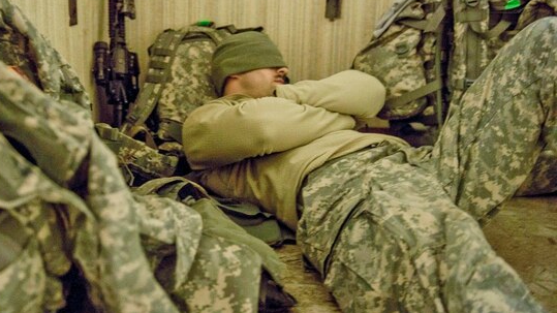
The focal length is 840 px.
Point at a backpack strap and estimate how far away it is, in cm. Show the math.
Pixel: (163, 67)
Opposite edges: (121, 130), (210, 24)
Apparent span = sqrt((210 - 121)**2 + (130 - 24)**2) = 138 px
Actual span ~ 49.4 cm
Depth = focal length * actual span / apparent span = 840 * 49.4 / 138 = 300.7 cm
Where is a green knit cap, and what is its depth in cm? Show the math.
Pixel: (243, 56)
Opposite edges: (211, 71), (274, 44)
Apparent span = sqrt((274 - 211)**2 + (71 - 44)**2) = 69 px
Actual span ~ 23.0 cm
Depth = focal length * actual span / apparent span = 840 * 23.0 / 69 = 280.0 cm
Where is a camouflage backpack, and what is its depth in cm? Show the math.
Pixel: (166, 102)
Opposite edges: (129, 183), (206, 22)
Apparent span = sqrt((206 - 129)**2 + (183 - 22)**2) = 178 px
Actual span ~ 62.5 cm
Depth = focal length * actual span / apparent span = 840 * 62.5 / 178 = 294.9 cm
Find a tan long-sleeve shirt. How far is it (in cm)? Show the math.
Pixel: (280, 138)
Opposite edges: (195, 169), (383, 99)
Apparent span = sqrt((383 - 195)**2 + (169 - 99)**2) = 201 px
Actual span ~ 60.3 cm
Depth = focal length * actual span / apparent span = 840 * 60.3 / 201 = 252.0 cm
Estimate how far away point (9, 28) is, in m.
2.03
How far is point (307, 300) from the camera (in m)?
2.27
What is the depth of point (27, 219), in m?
1.77
